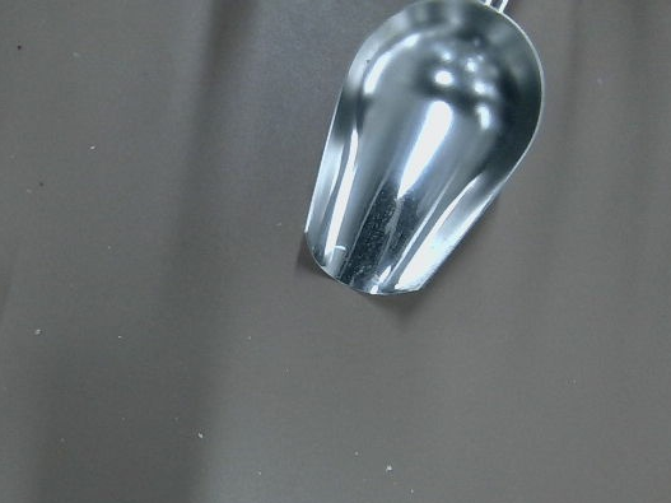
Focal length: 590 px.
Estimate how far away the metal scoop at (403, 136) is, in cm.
29.2
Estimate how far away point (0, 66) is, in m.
0.32
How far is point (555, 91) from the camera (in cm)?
33.0
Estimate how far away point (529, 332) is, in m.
0.32
